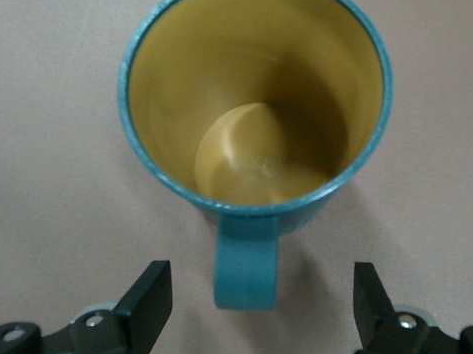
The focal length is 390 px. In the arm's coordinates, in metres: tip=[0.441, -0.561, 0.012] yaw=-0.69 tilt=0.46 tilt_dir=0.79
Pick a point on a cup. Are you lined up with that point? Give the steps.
Cup: pixel (255, 80)
Where the gripper would land: (261, 290)
Gap right in the picture ≈ -0.003 m
Gap up in the picture ≈ 0.095 m
Picture right, in the arm's axes = (cos(yaw), sin(yaw)) = (cos(-0.69), sin(-0.69)) = (0.771, -0.637)
Picture up, in the arm's axes = (-sin(yaw), cos(yaw)) = (0.637, 0.771)
Move = gap right * picture right + gap up * picture up = -0.003 * (0.771, -0.637) + 0.095 * (0.637, 0.771) = (0.058, 0.075) m
Target = tip + move = (0.441, -0.561) + (0.058, 0.075) = (0.499, -0.486) m
Length of the move = sqrt(0.058^2 + 0.075^2) = 0.095 m
Lined up (within 0.02 m)? 0.095 >= 0.02, so no
